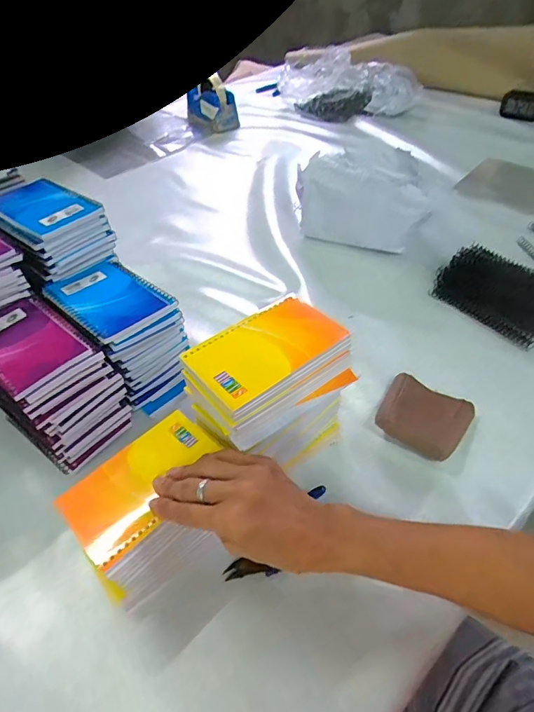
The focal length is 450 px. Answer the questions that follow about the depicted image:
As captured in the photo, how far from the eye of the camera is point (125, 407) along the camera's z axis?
0.509m

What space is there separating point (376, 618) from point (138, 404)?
323mm

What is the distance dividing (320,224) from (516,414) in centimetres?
41.9

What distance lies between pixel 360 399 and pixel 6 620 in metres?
0.395

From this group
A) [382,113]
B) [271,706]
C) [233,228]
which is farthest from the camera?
[382,113]

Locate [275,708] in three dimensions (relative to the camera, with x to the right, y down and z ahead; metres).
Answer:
(0.006, 0.255, 0.326)

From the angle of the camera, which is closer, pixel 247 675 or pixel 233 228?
pixel 247 675

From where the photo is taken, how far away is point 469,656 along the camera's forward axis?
459mm

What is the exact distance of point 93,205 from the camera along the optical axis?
53.8 cm

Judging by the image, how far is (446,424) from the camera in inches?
18.22

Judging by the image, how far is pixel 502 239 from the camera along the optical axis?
0.731 metres

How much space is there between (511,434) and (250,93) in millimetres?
1306

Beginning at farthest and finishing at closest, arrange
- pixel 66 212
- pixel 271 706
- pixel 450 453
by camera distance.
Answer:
1. pixel 66 212
2. pixel 450 453
3. pixel 271 706

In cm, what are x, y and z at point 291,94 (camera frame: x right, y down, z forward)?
(6.7, -70.1, 120.9)

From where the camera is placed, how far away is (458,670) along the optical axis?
18.11 inches

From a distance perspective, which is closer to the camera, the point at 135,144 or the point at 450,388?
the point at 450,388

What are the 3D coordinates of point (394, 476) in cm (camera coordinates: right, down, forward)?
(12.9, 12.3, 45.6)

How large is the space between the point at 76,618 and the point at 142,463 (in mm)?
132

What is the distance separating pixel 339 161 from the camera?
0.676 m

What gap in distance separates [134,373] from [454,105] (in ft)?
3.747

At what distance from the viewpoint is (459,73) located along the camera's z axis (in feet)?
4.112

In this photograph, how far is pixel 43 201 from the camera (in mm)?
550

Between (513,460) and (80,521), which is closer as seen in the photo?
(80,521)
